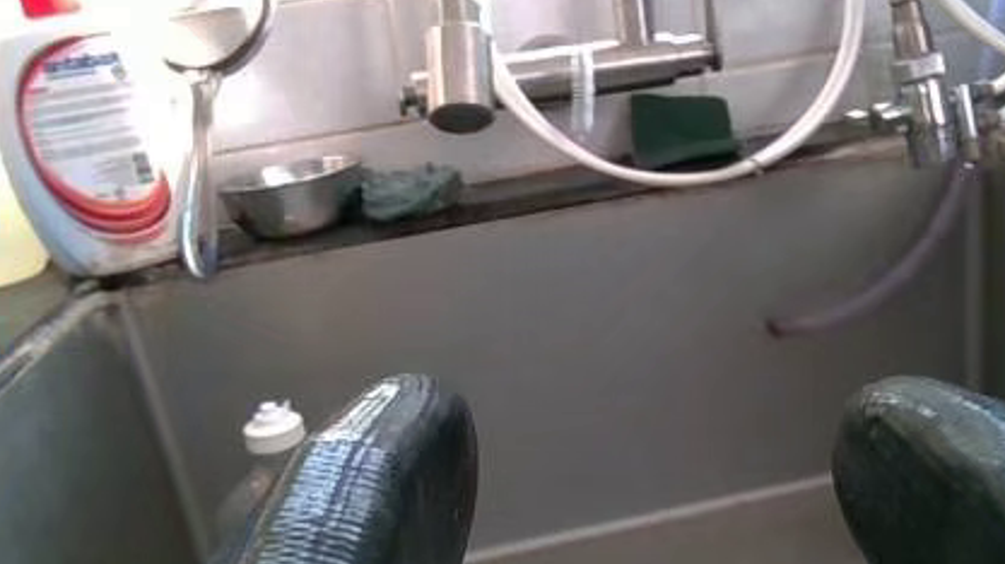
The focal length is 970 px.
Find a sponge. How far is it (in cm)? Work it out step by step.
Pixel: (676, 131)
Opposite edges: (632, 131), (731, 131)
Span in the image = 731 - 632 = 99 px
Actual span ~ 6.1 cm
Distance from the camera = focal length * actual span / span in the image = 970 * 6.1 / 99 = 59.8 cm
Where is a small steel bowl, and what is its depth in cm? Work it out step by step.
Pixel: (295, 198)
Opposite edges: (227, 209), (358, 189)
Span in the image = sqrt((358 - 227)**2 + (209 - 189)**2) = 133 px
Actual span ~ 7.4 cm
Distance from the camera = focal length * actual span / span in the image = 970 * 7.4 / 133 = 54.0 cm
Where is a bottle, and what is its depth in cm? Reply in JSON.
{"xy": [273, 432], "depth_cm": 47.7}
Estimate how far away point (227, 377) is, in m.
0.56
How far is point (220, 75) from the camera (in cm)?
53.9
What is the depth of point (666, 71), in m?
0.56
